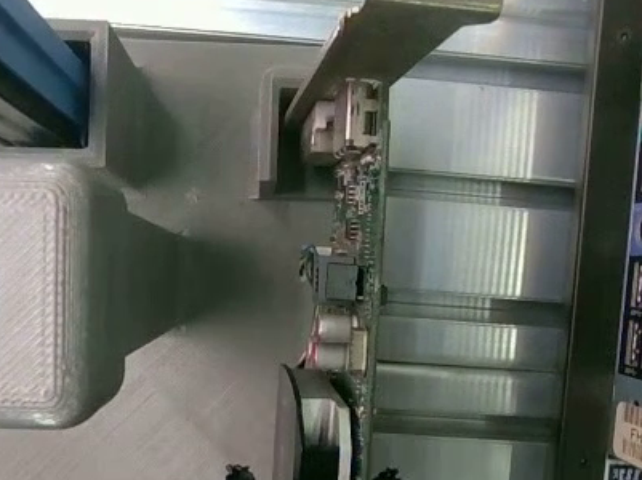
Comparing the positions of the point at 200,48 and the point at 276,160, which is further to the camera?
the point at 200,48

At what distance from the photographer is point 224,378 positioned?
20.1 cm

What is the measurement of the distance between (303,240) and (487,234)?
0.206 ft

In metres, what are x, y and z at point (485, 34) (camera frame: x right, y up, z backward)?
(0.054, 0.068, -0.219)

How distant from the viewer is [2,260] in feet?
0.199

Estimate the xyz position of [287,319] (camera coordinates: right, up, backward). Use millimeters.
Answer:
(-11, -26, -203)

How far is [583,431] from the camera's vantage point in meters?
0.199

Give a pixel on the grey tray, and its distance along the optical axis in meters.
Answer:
[191,391], 0.199 meters

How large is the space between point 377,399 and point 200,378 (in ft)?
0.196

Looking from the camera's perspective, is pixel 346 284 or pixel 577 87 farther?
pixel 577 87

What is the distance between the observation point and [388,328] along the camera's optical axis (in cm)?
21.2

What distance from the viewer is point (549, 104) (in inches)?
8.66

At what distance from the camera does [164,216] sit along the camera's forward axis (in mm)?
200

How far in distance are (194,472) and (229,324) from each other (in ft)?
0.165

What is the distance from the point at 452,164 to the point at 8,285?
6.90 inches

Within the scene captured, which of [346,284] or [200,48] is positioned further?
[200,48]

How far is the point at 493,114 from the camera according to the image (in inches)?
8.60

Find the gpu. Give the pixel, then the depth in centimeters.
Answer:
(338, 332), 13.5 centimeters

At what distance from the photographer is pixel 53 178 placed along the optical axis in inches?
2.45
